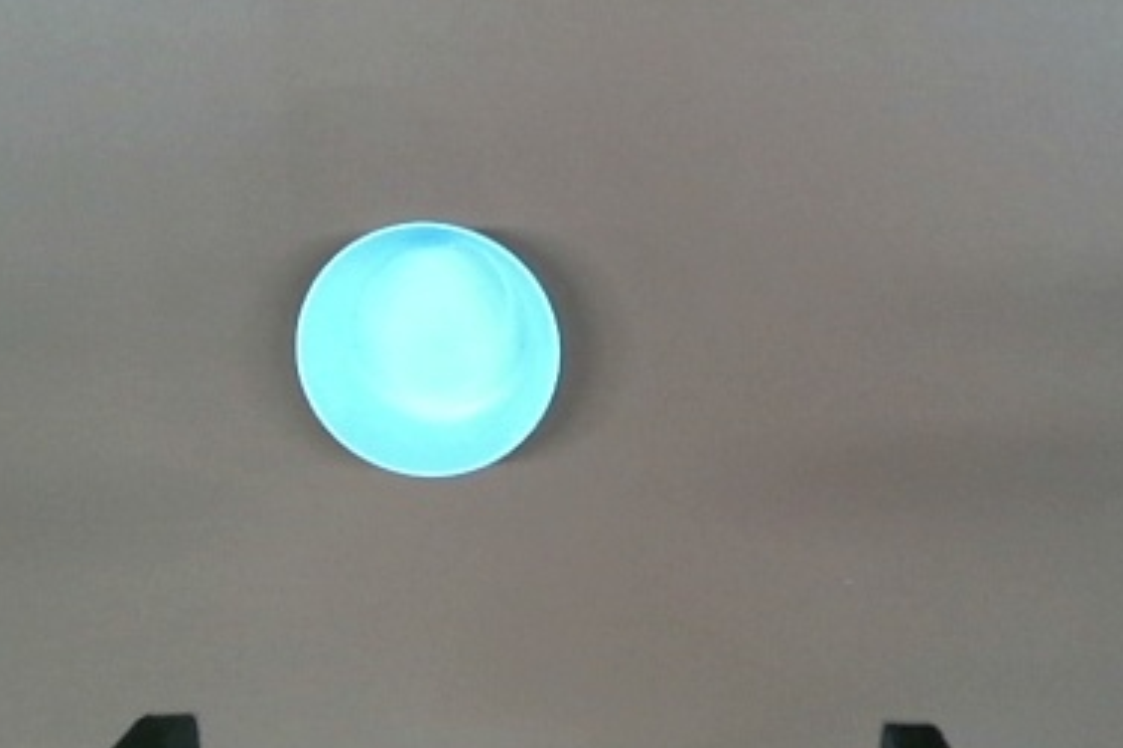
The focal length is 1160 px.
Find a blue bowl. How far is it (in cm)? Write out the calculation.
Position in the image: (424, 332)
Opposite edges: (296, 350), (558, 350)
Size in pixels = 558 - 296 = 262 px
True size ≈ 12.2 cm
Distance = focal length × true size / size in pixels = 1160 × 12.2 / 262 = 54.0 cm
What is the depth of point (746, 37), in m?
0.540
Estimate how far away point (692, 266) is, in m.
0.564
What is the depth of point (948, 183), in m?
0.559
